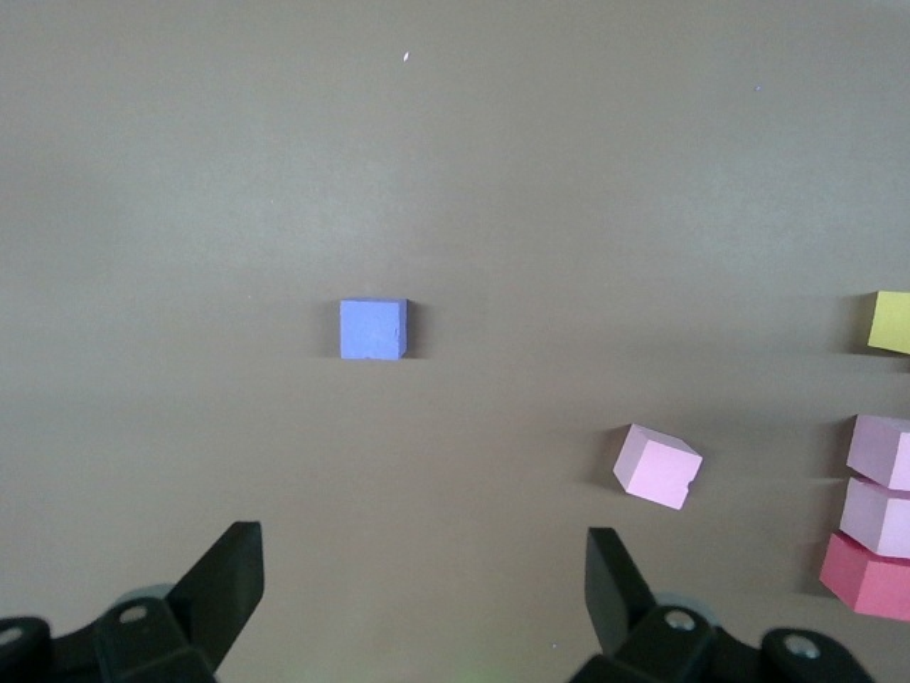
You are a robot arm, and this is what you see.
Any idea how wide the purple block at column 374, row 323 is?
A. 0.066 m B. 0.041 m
A
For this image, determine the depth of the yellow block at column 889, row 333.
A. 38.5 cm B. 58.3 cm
B
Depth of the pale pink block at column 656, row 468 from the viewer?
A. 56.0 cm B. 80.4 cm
A
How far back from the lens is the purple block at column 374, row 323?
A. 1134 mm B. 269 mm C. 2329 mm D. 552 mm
D
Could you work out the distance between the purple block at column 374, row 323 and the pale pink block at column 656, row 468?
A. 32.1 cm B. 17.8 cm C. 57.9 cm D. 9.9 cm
A
